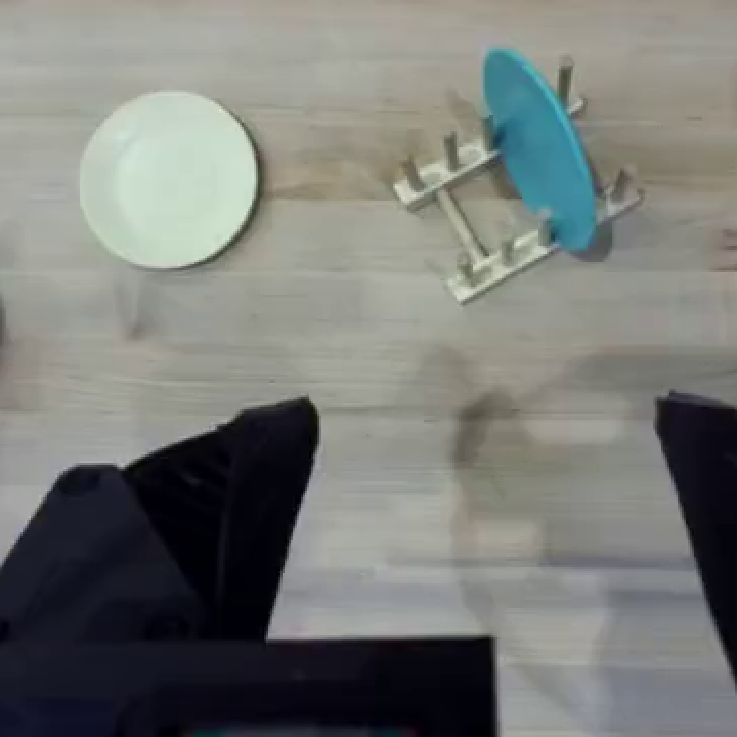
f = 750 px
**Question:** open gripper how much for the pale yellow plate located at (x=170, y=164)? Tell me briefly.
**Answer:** 4.5 inches, roughly.

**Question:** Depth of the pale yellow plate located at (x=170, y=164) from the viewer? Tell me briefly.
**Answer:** 18.8 inches or so.

